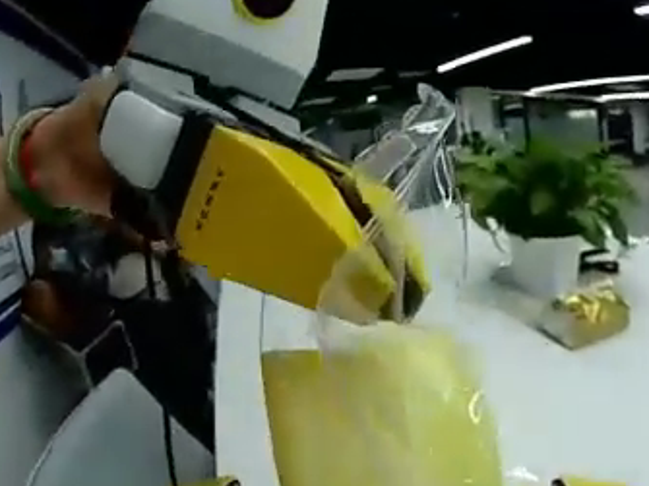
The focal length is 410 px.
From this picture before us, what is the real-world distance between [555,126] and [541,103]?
36.6 centimetres

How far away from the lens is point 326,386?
73 mm

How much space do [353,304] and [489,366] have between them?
1.804 feet

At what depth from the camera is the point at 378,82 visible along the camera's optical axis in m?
5.502

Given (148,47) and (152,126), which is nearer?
(152,126)

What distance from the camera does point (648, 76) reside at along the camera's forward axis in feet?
12.260

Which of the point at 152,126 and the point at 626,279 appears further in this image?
the point at 626,279

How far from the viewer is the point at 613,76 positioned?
13.347ft

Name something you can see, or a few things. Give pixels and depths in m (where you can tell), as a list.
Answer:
- clear plastic bag [423,467]
- white pot [545,264]: 0.696 m

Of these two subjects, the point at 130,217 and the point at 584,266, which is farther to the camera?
the point at 584,266

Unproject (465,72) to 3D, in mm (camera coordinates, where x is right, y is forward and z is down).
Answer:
(1840, 5126, -2441)

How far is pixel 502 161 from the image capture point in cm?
72.4

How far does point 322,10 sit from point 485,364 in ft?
1.741

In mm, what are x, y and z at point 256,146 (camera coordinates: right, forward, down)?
(-13, 77, -19)

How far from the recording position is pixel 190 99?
0.373 feet

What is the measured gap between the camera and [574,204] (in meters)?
0.637

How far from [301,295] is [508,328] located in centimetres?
66.4

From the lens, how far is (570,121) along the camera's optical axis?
4.567m
